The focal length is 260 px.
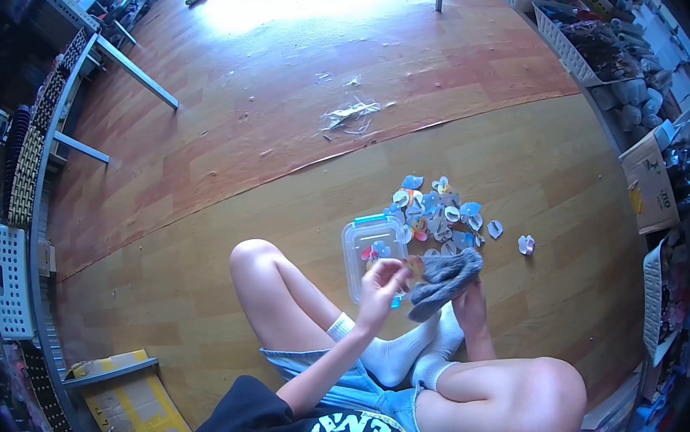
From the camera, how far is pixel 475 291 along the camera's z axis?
38.1 cm

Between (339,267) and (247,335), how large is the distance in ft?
1.063

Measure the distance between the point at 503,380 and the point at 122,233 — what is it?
1.185m

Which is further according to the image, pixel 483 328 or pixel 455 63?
pixel 455 63

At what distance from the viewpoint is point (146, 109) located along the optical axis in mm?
856

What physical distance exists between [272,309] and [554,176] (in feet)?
2.624

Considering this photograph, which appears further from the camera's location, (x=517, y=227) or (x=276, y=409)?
(x=517, y=227)

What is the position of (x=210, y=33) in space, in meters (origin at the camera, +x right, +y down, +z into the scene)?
(-0.638, -0.865, 0.866)

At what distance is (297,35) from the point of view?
0.776 m

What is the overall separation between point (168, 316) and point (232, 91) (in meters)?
0.799

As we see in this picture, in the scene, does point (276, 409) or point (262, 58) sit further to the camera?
point (262, 58)

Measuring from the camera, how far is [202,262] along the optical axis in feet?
2.166

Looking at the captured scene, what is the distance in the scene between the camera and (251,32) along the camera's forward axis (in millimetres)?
818

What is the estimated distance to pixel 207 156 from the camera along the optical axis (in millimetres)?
728

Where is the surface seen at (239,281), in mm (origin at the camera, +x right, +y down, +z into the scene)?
(-220, 138, 496)

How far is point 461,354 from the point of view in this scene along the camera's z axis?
0.490 meters

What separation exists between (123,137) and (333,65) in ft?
3.451

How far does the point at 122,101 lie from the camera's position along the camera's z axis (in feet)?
2.948

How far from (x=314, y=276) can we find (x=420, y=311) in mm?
297

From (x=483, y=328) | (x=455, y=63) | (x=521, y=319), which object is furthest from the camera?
(x=455, y=63)

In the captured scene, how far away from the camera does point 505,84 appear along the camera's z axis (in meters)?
0.617

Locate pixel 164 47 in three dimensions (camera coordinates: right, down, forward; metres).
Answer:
(-0.988, -0.917, 0.914)

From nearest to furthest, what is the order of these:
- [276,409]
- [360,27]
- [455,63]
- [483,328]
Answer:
[276,409]
[483,328]
[455,63]
[360,27]
